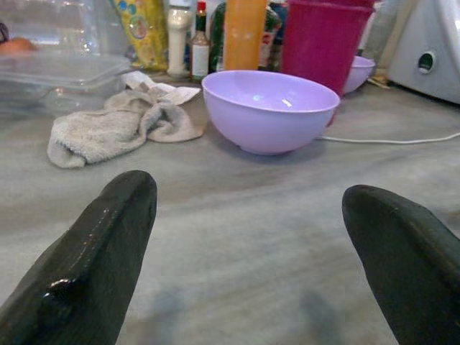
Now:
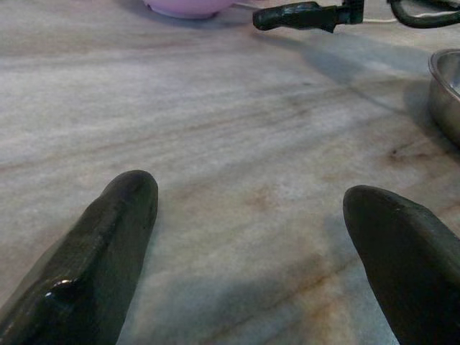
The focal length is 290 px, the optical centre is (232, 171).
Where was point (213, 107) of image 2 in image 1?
[306, 248]
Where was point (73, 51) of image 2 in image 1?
[191, 195]
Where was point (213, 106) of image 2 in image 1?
[305, 247]
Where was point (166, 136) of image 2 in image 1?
[274, 280]
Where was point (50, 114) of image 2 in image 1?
[186, 258]
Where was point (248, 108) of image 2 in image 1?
[335, 248]
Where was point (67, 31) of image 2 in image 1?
[184, 175]
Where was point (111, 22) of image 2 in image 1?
[213, 164]
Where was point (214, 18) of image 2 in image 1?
[290, 152]
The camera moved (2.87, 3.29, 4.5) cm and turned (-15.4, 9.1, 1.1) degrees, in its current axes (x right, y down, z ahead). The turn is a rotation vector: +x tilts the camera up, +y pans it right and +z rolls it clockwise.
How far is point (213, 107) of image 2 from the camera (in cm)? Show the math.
Same point in image 1: (306, 248)
Lens distortion: small
Corrected for the turn = (306, 248) rotated by (15.4, -9.1, -1.1) degrees = (257, 166)
Parallax in y = 166 - 107 = 59 px
Pixels from centre = 166 - 171 = -5 px
Depth = (focal length × move down - pixels from centre × move ahead) / parallax = (290 × 3.29 - (-5) × 4.5) / 59 = (954.1 - (-22.5)) / 59 = 976.6 / 59 = 16.6 cm
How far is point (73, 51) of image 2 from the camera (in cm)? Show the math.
Same point in image 1: (191, 195)
Lens distortion: small
Corrected for the turn = (191, 195) rotated by (15.4, -9.1, -1.1) degrees = (141, 117)
Parallax in x = 141 - 73 = 68 px
Pixels from centre = 141 - 232 = -91 px
Depth = (focal length × move right - pixels from centre × move ahead) / parallax = (290 × 2.87 - (-91) × 4.5) / 68 = (832.3 - (-409.5)) / 68 = 1241.8 / 68 = 18.3 cm
